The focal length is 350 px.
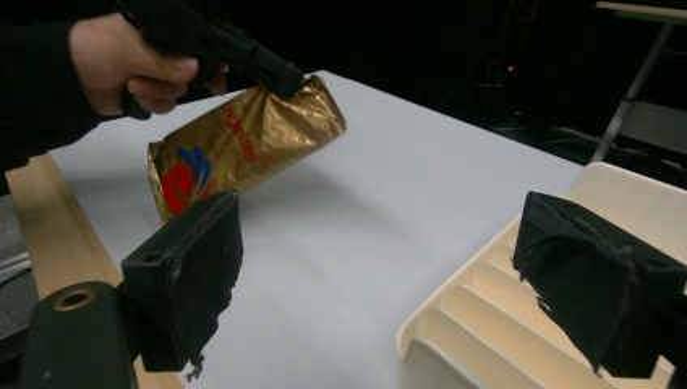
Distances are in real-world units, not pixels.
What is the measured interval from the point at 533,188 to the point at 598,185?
0.13 metres

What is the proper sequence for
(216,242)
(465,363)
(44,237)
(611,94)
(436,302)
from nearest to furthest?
(216,242), (465,363), (436,302), (44,237), (611,94)

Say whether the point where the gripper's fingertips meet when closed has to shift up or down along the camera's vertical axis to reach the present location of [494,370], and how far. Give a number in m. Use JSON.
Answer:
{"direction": "down", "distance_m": 0.083}

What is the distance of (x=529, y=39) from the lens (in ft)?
6.26

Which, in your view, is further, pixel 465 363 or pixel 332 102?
pixel 332 102

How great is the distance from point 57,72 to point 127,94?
0.149 ft

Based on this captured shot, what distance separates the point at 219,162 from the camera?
30.6 cm

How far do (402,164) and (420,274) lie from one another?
183mm

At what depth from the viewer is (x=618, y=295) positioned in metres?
0.06

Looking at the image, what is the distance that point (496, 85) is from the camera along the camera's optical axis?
1878 mm

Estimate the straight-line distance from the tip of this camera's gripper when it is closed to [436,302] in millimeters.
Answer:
130

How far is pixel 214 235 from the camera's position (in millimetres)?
75

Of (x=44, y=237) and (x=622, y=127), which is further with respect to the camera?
(x=622, y=127)

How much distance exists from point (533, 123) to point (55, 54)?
2198mm

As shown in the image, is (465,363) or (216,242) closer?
(216,242)

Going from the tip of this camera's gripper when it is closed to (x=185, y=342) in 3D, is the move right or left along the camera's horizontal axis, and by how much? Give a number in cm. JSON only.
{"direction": "left", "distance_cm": 3.9}

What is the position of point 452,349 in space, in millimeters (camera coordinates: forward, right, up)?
(196, 61, -87)

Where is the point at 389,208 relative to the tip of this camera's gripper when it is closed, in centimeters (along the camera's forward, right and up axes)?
(26.0, 4.1, -0.9)

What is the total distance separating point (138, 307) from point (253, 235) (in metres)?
0.27

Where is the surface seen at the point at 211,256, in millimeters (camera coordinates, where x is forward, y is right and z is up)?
(75, -28, -13)

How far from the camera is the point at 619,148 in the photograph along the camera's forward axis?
6.191 ft

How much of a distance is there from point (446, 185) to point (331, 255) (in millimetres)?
175

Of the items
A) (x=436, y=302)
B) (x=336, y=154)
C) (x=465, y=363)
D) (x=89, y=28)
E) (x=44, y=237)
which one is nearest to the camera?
(x=465, y=363)

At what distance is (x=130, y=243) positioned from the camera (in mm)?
317

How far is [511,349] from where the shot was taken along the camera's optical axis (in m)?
0.19

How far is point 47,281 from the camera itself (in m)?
0.30

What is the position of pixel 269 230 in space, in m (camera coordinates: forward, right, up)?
(0.338, -0.070, -0.035)
